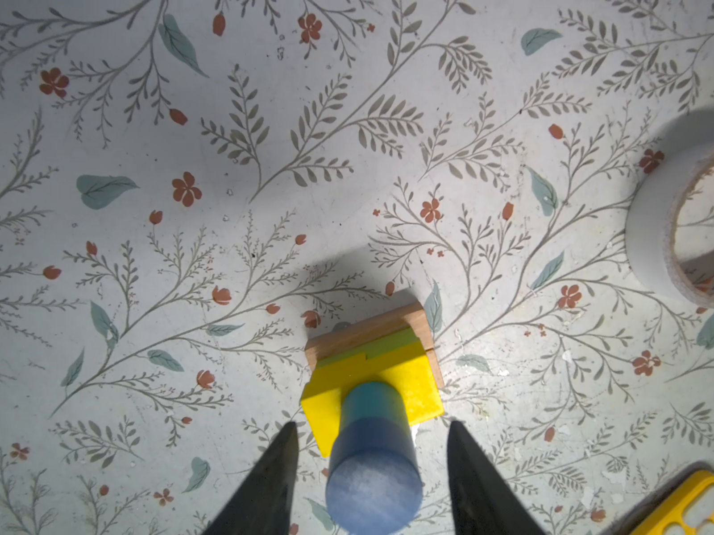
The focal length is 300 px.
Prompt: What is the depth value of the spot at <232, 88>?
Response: 17.0 cm

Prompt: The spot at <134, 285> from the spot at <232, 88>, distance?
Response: 12.2 cm

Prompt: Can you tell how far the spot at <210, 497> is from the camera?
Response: 21.3 cm

